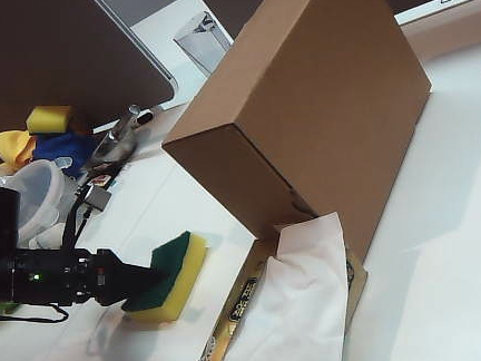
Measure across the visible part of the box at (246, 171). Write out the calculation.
Actual size ≈ 19.4 cm
Endpoints: (163, 143), (380, 216)
Apparent size = √((380 - 163)² + (216 - 143)²) = 229 px
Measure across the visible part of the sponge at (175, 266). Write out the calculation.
Actual size ≈ 11.1 cm
Endpoints: (144, 321), (194, 234)
Apparent size = √((194 - 144)² + (321 - 234)²) = 100 px
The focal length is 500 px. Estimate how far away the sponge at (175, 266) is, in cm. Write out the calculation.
Distance from the camera = focal length · actual size / apparent size = 500 · 11.1 / 100 = 55.5 cm
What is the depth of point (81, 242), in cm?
83.5
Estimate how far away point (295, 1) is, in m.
0.419
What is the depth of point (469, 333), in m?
0.342
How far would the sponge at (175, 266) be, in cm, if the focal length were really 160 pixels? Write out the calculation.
Distance from the camera = focal length · actual size / apparent size = 160 · 11.1 / 100 = 17.8 cm
